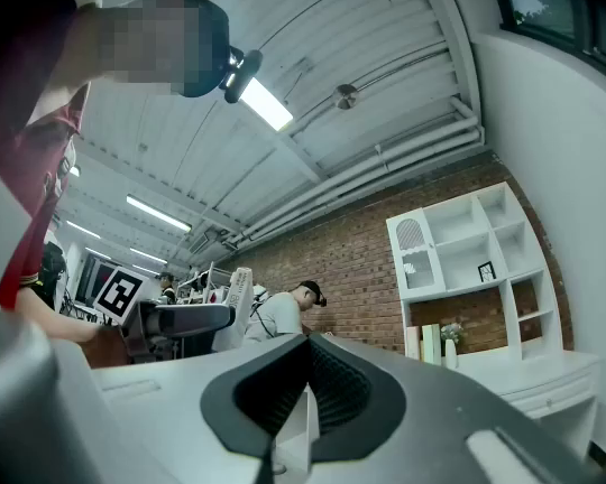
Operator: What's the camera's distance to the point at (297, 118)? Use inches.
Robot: 61.0 inches.
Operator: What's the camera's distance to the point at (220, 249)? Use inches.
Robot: 146.7 inches.
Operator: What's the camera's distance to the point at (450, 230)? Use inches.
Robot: 44.9 inches.
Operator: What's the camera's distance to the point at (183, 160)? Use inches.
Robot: 78.0 inches.
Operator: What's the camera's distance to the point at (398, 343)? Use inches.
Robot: 44.1 inches.
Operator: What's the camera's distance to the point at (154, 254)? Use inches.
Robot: 176.9 inches.
